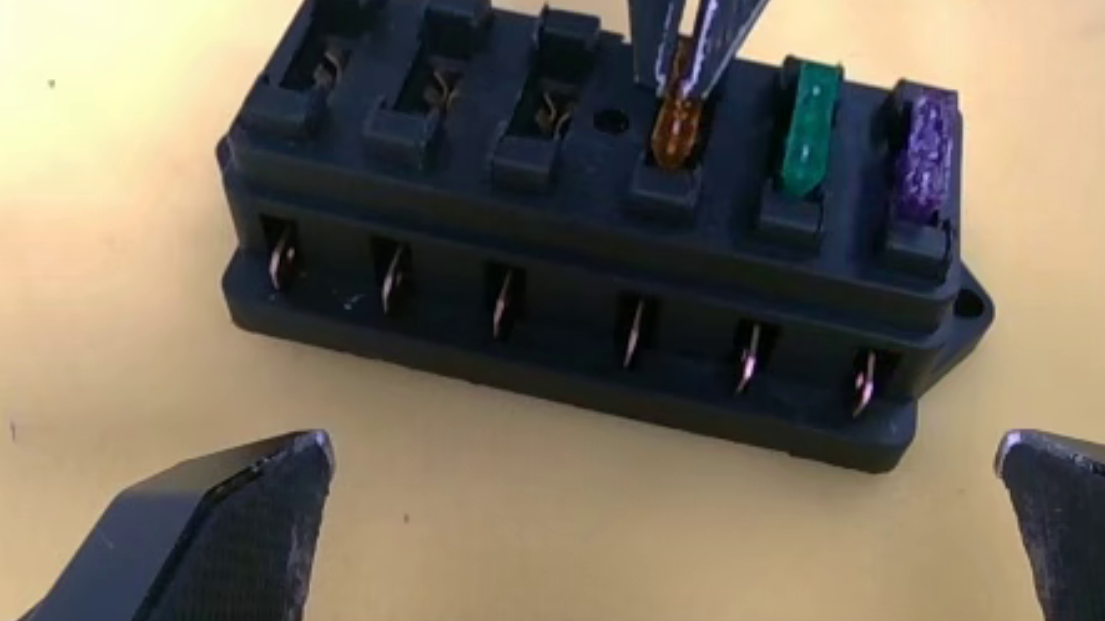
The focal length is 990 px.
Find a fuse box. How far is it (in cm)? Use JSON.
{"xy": [597, 213], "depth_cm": 11.5}
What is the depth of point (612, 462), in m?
0.129
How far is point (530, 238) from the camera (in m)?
0.118
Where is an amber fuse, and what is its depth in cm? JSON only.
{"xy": [677, 123], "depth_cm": 11.4}
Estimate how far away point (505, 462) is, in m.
0.129
